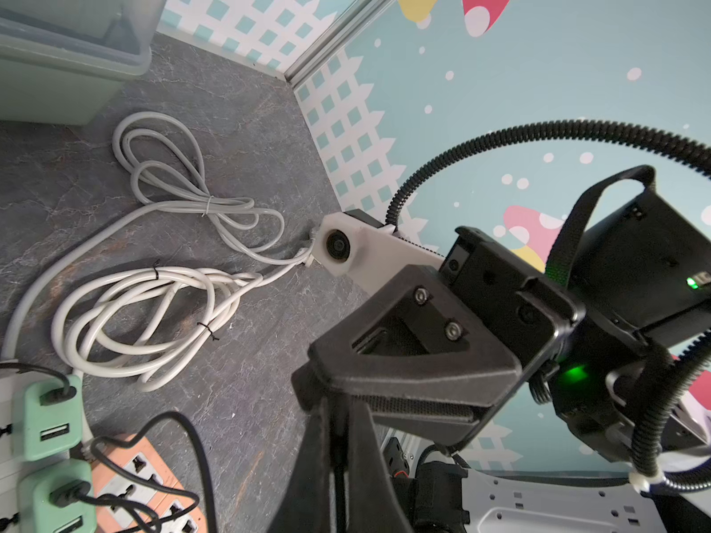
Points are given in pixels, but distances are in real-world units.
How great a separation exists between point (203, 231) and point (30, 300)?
0.176 metres

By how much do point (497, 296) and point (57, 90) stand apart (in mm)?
352

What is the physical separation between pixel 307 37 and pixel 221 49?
0.195 m

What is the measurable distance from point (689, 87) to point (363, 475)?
0.671m

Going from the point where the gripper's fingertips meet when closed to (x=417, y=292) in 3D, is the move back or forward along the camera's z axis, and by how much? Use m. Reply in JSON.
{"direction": "forward", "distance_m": 0.046}

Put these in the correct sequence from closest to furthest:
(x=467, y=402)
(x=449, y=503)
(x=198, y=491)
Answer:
(x=467, y=402), (x=198, y=491), (x=449, y=503)

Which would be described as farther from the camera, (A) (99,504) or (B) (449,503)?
(B) (449,503)

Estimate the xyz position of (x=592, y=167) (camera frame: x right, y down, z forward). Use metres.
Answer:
(0.393, -0.155, 0.516)

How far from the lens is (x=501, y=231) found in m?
0.602

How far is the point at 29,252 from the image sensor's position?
0.229 metres

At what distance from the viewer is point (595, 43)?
1.573 feet

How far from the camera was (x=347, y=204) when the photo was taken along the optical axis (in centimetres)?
74.4

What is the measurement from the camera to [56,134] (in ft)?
0.877

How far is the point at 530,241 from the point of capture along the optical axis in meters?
0.583

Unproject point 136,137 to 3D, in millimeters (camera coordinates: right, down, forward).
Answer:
(-256, -141, 329)

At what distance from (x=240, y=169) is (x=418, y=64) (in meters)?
0.414

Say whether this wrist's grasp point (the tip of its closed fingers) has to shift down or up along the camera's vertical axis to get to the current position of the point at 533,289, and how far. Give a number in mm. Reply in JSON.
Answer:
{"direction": "up", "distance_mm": 39}

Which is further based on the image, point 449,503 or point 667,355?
point 449,503

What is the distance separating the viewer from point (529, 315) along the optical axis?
12.8cm

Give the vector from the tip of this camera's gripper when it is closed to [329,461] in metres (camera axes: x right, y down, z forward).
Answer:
(-0.001, -0.002, -0.021)

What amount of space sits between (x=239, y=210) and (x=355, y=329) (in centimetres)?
30.2

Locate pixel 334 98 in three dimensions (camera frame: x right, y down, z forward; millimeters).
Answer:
(-51, -375, 697)

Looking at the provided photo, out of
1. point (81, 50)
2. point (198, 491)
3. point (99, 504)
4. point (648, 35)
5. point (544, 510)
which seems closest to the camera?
point (99, 504)

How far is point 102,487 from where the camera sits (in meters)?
0.207

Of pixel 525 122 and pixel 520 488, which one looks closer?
pixel 520 488

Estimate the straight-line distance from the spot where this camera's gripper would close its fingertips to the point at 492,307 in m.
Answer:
0.086

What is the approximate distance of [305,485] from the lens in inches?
2.60
